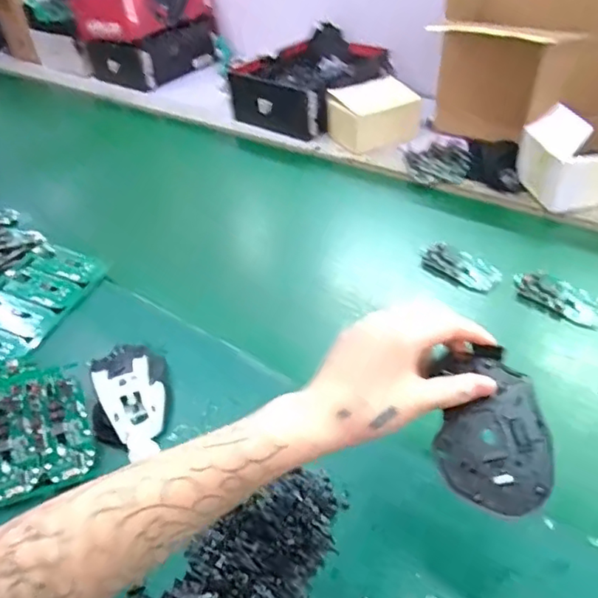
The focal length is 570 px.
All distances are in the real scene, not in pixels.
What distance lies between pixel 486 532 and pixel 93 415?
35.2 cm

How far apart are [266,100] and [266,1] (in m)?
0.583

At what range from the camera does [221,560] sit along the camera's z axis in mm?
426

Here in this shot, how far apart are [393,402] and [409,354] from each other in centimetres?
3.3

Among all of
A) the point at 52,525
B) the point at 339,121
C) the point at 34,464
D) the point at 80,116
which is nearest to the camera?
the point at 52,525

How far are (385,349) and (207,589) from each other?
0.735 ft

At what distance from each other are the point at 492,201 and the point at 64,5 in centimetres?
100.0

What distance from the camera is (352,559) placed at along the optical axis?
426mm

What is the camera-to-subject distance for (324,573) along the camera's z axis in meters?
0.419

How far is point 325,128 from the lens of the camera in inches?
37.54

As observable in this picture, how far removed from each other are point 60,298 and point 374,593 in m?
0.486

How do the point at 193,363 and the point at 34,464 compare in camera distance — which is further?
the point at 193,363

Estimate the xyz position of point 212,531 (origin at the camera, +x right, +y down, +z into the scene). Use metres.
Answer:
(-0.067, 0.180, 0.439)

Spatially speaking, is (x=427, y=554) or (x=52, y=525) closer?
(x=52, y=525)

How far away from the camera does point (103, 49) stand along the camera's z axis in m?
1.184

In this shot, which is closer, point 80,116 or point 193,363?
point 193,363

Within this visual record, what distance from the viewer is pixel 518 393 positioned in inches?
15.54

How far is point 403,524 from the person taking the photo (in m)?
0.445

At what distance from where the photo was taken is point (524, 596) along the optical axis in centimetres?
39.6

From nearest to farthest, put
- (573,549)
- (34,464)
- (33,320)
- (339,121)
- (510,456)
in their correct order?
(510,456) → (573,549) → (34,464) → (33,320) → (339,121)

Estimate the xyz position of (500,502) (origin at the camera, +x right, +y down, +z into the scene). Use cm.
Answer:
(12.9, 13.0, 36.3)

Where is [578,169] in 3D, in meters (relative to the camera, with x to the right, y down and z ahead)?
(0.341, -0.158, 0.693)

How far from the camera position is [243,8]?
1412 mm
